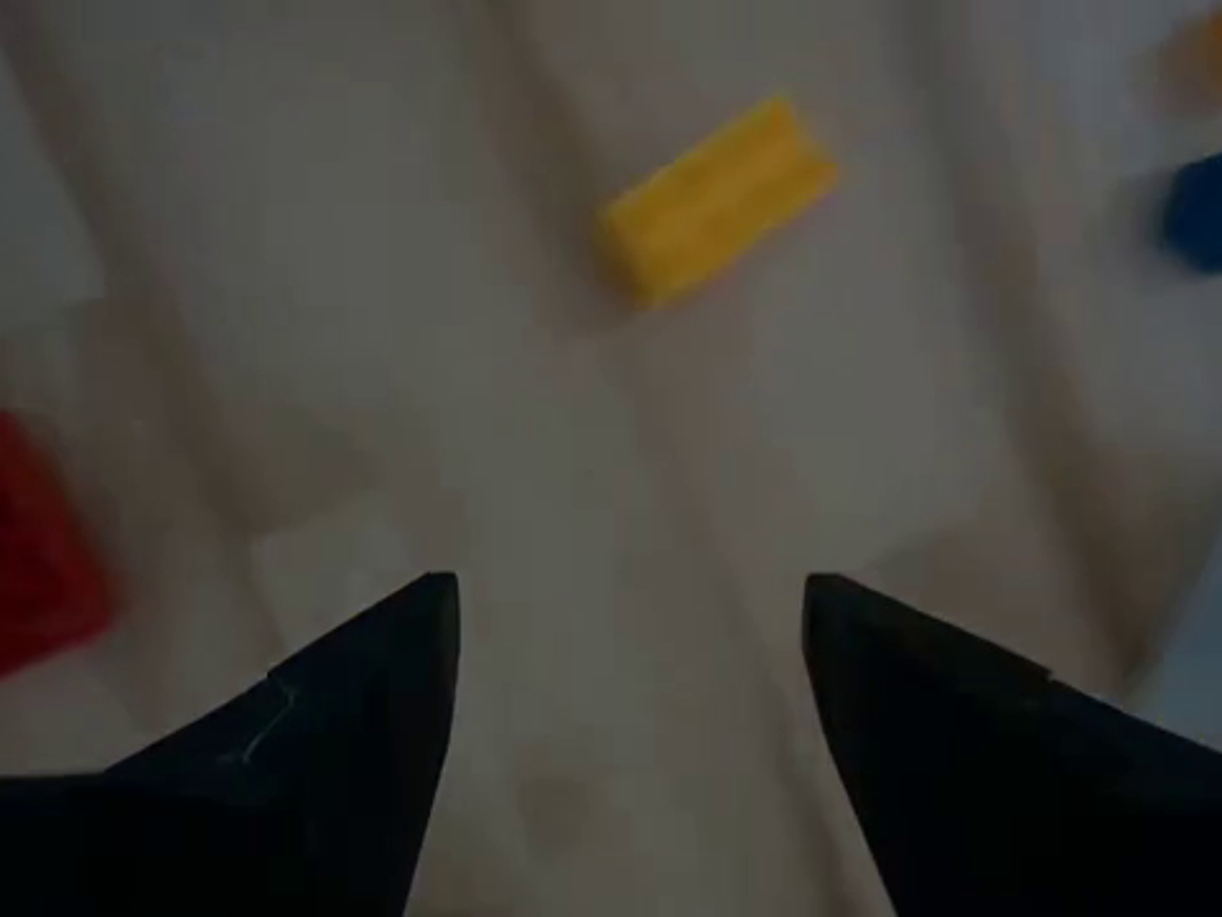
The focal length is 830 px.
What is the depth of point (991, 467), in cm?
28.3
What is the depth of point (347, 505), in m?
0.243
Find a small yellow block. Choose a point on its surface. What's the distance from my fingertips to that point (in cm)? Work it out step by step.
Where the fingertips would meet: at (639, 604), depth ~ 10.9 cm
Small yellow block: at (747, 179), depth ~ 23.8 cm
Forward = object depth - fingertip depth = 23.8 - 10.9 = 12.9 cm
Right of the fingertips ~ 4.4 cm
Down from the fingertips ~ -10.1 cm
Total distance = sqrt(forward**2 + right**2 + down**2) = sqrt(12.9**2 + 4.4**2 + (-10.1)**2) = 17.0 cm
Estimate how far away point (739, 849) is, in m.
0.275
